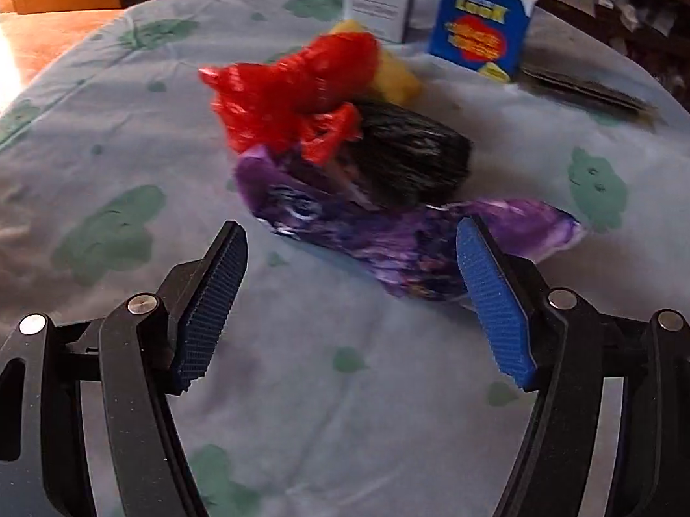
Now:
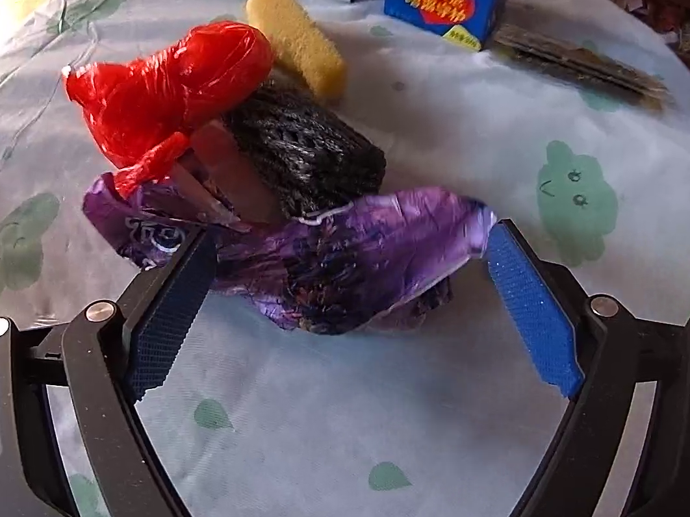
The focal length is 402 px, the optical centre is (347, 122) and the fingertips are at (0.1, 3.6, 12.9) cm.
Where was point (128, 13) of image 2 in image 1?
[204, 39]
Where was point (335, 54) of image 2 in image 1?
[412, 76]
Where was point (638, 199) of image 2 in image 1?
[642, 187]
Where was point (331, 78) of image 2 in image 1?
[410, 95]
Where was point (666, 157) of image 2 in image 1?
[661, 158]
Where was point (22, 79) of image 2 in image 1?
[103, 85]
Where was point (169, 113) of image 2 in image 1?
[306, 105]
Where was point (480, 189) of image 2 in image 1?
[526, 180]
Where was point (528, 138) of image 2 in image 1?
[556, 145]
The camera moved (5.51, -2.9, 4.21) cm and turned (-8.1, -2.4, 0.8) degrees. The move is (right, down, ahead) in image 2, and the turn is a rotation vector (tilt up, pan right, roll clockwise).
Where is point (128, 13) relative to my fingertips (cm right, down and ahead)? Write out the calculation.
Match in image 1: (204, 39)
Lens distortion: too large to triangulate
Depth by eye ~ 25.2 cm
Right of the camera ~ -15.8 cm
Down from the camera ~ -7.9 cm
From the fingertips = (right, down, depth) - fingertips = (-15.8, -7.9, 25.2) - (0.1, 3.6, 12.9) = (-15.9, -11.5, 12.3) cm
Between the fingers? no
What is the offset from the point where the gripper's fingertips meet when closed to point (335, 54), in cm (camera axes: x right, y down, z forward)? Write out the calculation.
Match in image 1: (412, 76)
Lens distortion: small
Without the rotation = (412, 76) rotated by (8.1, 2.4, -0.8) degrees = (430, 15)
Disparity in x = 430 - 335 = 95 px
Pixels from centre = 430 - 347 = 83 px
Depth = (focal length * move right - pixels from centre * move ahead) / disparity = (402 * 5.51 - 83 * 4.21) / 95 = (2215.02 - 349.43) / 95 = 1865.59 / 95 = 19.6 cm
Right of the camera = (x - centre x) * depth / focal length = (335 - 347) * 19.6 / 402 = -0.6 cm
Down from the camera = (y - centre y) * depth / focal length = (54 - 122) * 19.6 / 402 = -3.3 cm
From the fingertips = (right, down, depth) - fingertips = (-0.6, -3.3, 19.6) - (0.1, 3.6, 12.9) = (-0.7, -6.9, 6.7) cm
Between the fingers? no
